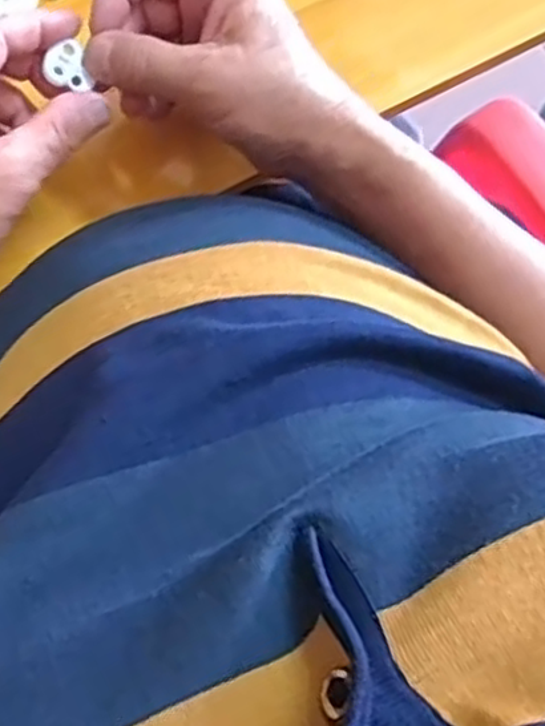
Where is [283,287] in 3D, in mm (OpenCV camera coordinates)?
(3, -28, 315)

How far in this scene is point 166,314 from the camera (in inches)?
12.03

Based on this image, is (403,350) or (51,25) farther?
(51,25)

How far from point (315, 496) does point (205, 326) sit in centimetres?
9.1

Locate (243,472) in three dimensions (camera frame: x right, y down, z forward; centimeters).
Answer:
(-0.9, 3.3, 25.5)

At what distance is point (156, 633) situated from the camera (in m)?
0.20

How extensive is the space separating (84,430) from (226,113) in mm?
175

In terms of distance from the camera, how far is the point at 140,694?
18.5cm

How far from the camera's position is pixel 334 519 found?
0.718ft

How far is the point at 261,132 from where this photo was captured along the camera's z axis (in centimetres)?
37.4

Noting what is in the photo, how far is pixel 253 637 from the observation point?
19.4 cm

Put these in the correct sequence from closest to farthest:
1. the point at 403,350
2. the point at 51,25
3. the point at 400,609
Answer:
the point at 400,609 → the point at 403,350 → the point at 51,25

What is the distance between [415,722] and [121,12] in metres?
0.32

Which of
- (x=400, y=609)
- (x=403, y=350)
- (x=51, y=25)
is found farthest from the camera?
(x=51, y=25)

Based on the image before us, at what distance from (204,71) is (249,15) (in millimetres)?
33

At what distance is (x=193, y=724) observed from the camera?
0.593 feet

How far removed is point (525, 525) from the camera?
0.21 m

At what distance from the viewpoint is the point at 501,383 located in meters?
0.31

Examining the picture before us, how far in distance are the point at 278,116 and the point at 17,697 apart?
0.26 m

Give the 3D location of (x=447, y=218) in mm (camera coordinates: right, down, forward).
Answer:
(76, -64, 388)

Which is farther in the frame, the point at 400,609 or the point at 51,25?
the point at 51,25

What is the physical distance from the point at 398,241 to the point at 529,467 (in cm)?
18.7
